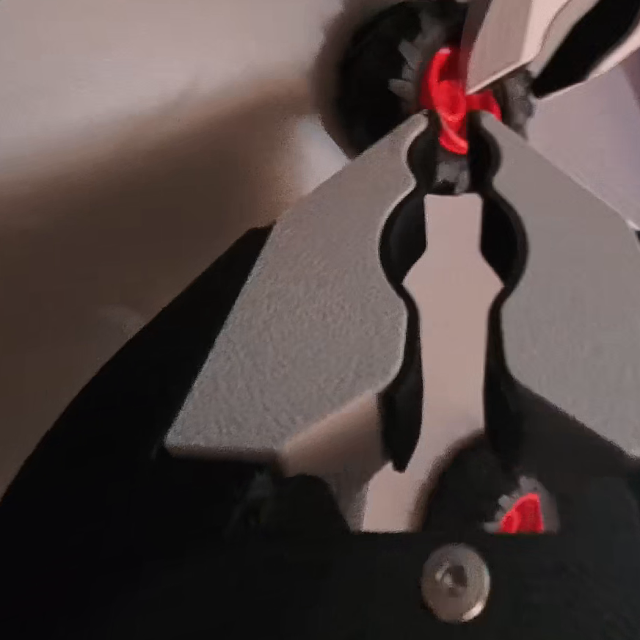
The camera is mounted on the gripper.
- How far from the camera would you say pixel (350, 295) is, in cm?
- approx. 8.5 cm
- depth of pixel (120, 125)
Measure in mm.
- approx. 138 mm
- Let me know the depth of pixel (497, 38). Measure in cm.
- approx. 12.7 cm
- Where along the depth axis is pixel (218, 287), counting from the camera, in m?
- approx. 0.090 m
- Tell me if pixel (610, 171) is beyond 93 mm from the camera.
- yes
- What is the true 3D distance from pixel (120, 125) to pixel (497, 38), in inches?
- approx. 3.5 in
